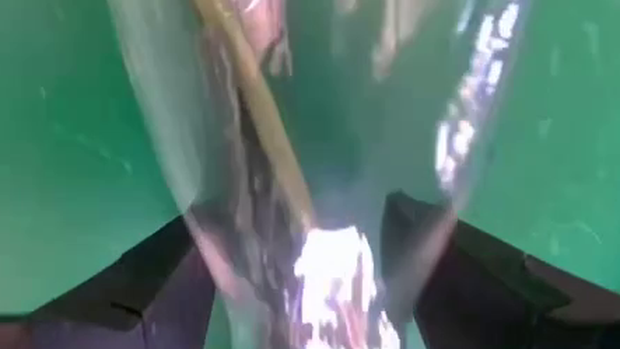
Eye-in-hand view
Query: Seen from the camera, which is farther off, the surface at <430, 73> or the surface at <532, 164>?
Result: Farther: the surface at <532, 164>
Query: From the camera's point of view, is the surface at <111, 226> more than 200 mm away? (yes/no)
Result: no
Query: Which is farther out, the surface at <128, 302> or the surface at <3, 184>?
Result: I'd go with the surface at <3, 184>.
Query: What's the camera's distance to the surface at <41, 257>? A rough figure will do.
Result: Depth: 105 mm.
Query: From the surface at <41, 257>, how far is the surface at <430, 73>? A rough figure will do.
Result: Close to 109 mm.
